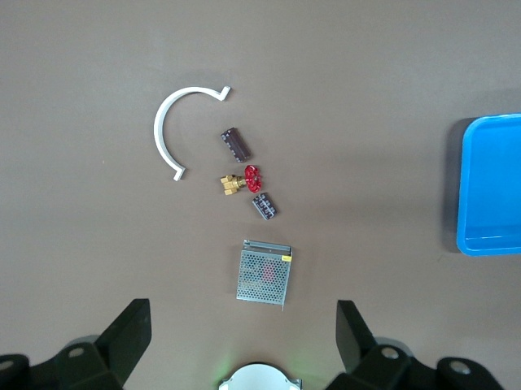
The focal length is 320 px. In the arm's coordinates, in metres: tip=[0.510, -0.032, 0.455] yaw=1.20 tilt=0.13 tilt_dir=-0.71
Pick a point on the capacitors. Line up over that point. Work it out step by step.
Capacitors: at (234, 145)
Going straight down, the gripper lands at: (268, 180)
Gap right in the image ≈ -0.060 m
Gap up in the image ≈ 0.069 m
Image right, in the arm's axes = (cos(yaw), sin(yaw)) = (cos(1.20), sin(1.20)) = (0.362, 0.932)
Image up, in the arm's axes = (-sin(yaw), cos(yaw)) = (-0.932, 0.362)
Move = gap right · image right + gap up · image up = -0.060 · (0.362, 0.932) + 0.069 · (-0.932, 0.362) = (-0.086, -0.031) m
New position = tip + move = (0.510, -0.032) + (-0.086, -0.031) = (0.424, -0.063) m
Distance to move = √((-0.086)² + (-0.031)²) = 0.091 m
Lined up already (within 0.02 m)? 0.091 ≥ 0.02, so no
